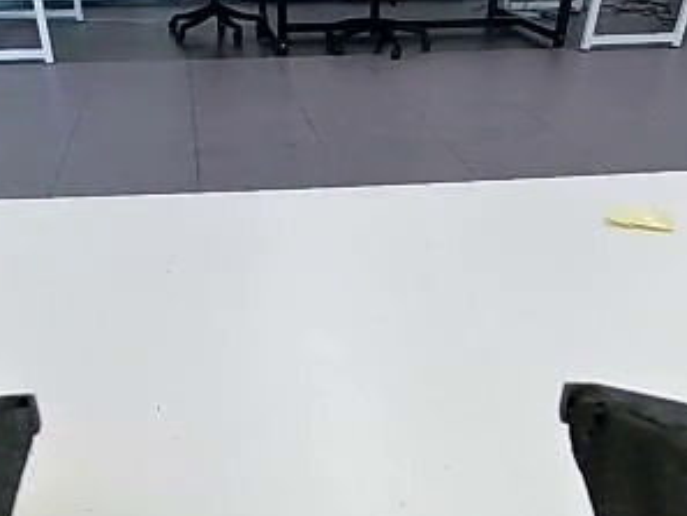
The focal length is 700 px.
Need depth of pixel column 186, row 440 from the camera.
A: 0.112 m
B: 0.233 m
B
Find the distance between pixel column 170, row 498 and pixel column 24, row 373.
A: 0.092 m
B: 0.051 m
A
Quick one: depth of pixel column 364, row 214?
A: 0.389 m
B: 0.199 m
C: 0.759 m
A
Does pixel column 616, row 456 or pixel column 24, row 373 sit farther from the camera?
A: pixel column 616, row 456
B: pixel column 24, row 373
B
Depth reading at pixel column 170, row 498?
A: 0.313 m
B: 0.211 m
B
